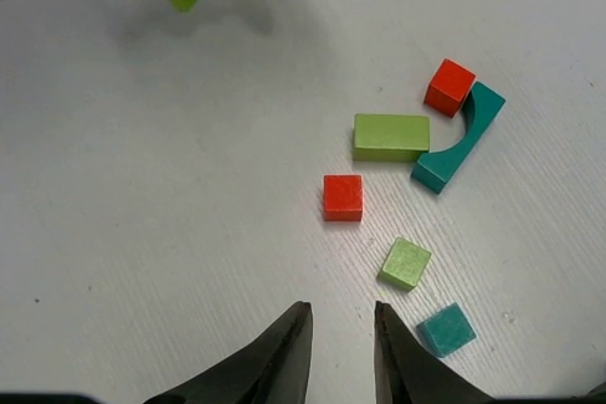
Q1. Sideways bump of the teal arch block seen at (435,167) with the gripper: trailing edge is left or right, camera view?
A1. left

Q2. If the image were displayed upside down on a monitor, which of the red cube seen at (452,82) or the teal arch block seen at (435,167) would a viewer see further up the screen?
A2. the teal arch block

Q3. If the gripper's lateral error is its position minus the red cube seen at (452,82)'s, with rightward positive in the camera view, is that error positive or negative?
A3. negative

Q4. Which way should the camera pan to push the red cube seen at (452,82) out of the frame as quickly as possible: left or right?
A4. left

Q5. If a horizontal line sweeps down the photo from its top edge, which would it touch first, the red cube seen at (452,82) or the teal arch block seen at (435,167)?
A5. the red cube

